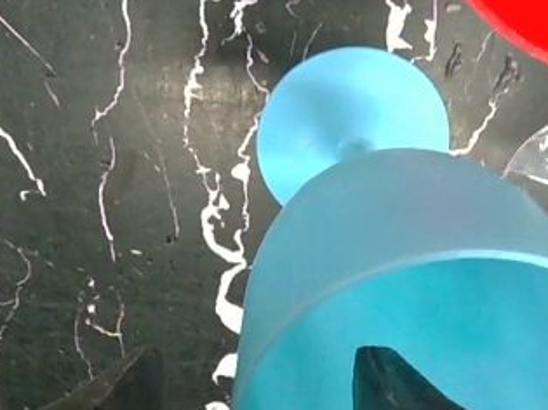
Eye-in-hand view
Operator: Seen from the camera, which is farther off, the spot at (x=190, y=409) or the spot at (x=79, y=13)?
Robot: the spot at (x=190, y=409)
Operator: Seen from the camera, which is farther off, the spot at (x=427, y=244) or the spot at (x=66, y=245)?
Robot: the spot at (x=66, y=245)
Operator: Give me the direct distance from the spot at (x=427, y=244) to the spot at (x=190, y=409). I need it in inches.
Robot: approximately 9.7 inches
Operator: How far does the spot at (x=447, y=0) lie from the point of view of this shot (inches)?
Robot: approximately 9.7 inches
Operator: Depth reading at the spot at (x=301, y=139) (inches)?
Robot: approximately 10.5 inches
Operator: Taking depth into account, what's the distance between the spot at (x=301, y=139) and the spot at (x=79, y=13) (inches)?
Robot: approximately 3.6 inches
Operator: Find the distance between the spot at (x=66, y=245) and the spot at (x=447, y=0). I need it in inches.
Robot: approximately 6.9 inches
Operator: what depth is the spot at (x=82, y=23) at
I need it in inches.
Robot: approximately 9.9 inches
